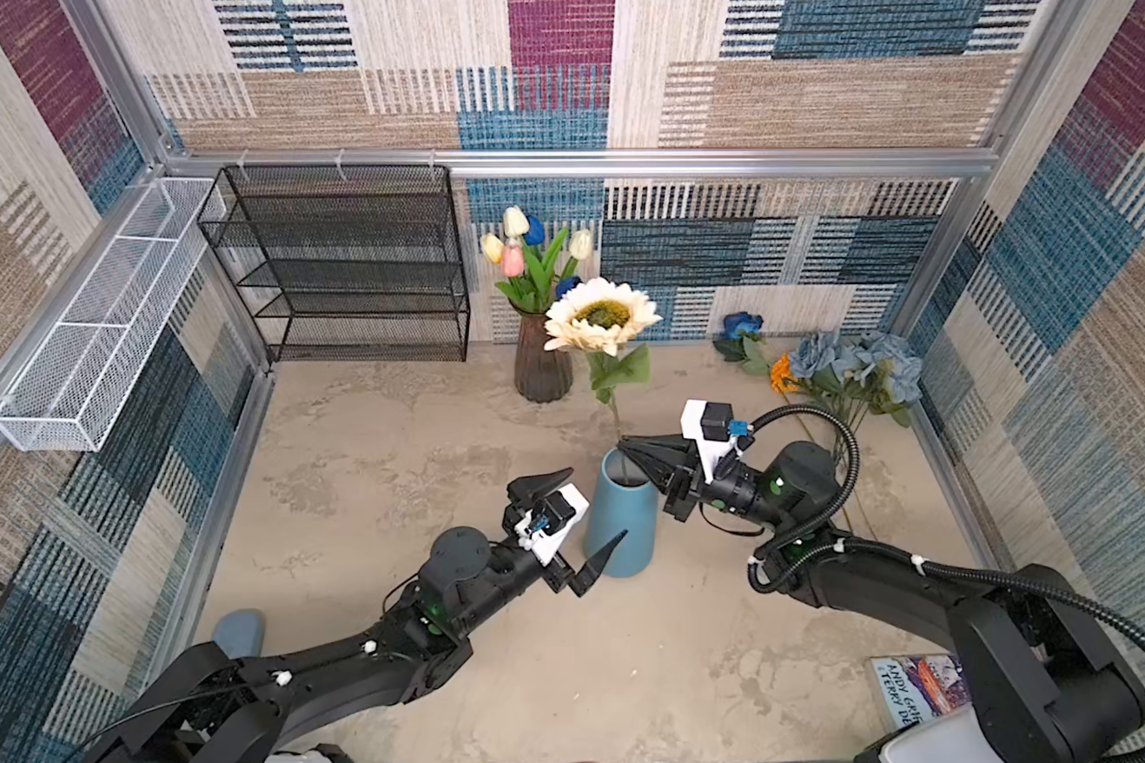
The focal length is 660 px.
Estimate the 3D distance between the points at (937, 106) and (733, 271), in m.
0.375
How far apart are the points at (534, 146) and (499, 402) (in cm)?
42.3
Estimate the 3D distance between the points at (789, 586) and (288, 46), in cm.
88.8
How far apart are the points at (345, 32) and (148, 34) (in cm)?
24.8
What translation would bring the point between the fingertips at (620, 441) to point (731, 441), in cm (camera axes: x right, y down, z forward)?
10.4, -0.5, -9.0
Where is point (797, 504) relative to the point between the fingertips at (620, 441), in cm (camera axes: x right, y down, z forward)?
16.7, 5.8, -10.2
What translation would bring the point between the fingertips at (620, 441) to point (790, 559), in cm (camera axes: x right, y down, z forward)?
16.6, 11.6, -8.6
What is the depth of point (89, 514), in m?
0.805
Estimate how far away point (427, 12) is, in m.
0.822
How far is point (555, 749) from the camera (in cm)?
79.9
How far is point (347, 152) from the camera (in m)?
0.954
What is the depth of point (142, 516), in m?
0.901
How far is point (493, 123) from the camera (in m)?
0.945
